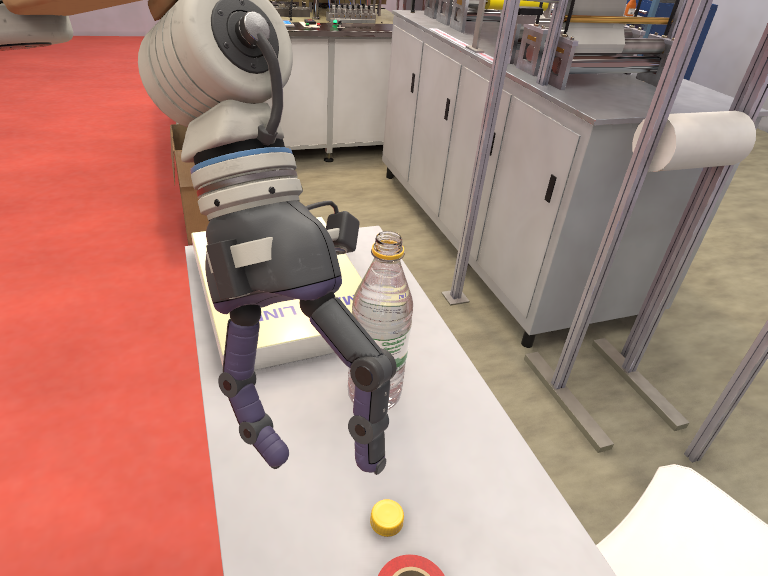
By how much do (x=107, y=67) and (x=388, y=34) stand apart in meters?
3.247

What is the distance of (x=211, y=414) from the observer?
0.600 metres

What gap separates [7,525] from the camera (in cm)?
153.2

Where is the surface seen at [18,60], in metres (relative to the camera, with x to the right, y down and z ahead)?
(-3.445, -2.144, 5.140)

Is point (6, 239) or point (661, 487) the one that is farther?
point (6, 239)

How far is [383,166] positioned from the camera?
12.394 ft

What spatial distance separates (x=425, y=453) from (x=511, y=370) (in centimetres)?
170.0

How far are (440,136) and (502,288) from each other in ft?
2.868

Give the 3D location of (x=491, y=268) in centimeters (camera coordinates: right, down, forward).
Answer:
(48.0, -8.7, 243.5)

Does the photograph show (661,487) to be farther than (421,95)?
No

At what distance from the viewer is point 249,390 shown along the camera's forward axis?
35.6 cm

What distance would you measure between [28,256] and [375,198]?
185.5 cm

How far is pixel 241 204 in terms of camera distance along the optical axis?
0.293m

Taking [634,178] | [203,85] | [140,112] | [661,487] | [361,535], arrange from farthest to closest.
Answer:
1. [140,112]
2. [634,178]
3. [661,487]
4. [361,535]
5. [203,85]

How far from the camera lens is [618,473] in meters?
1.836

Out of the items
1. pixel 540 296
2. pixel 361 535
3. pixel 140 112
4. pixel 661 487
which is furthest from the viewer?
pixel 140 112

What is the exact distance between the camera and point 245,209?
29.5 centimetres

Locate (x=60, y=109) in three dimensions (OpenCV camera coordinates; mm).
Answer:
(-2484, -1371, 4188)

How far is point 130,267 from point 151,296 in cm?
27.3

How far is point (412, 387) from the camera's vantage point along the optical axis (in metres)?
0.657

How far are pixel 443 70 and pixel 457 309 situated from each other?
3.753 ft

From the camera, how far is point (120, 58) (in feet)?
17.925
